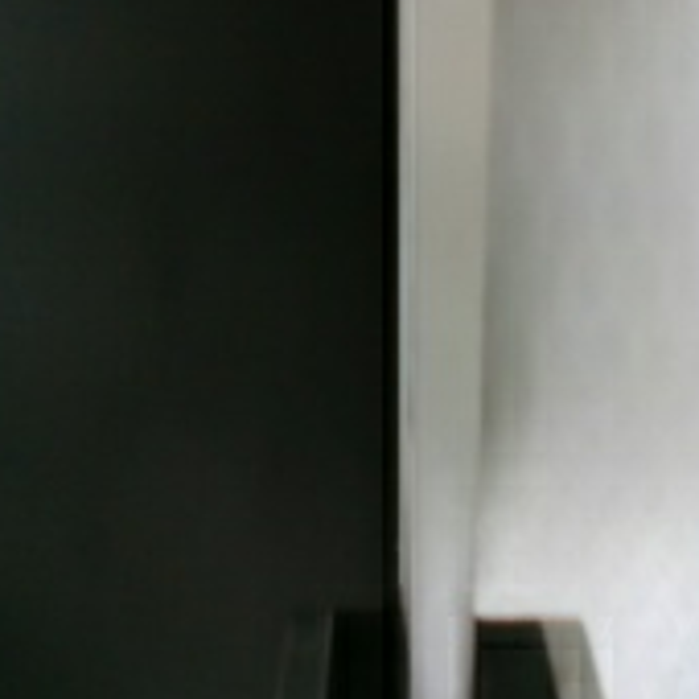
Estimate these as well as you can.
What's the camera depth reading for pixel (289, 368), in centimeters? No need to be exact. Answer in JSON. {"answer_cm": 11}
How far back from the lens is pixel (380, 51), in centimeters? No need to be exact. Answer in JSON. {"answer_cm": 10}
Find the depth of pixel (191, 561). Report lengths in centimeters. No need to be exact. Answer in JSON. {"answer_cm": 13}
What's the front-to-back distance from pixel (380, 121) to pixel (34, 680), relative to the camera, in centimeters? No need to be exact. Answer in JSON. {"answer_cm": 4}
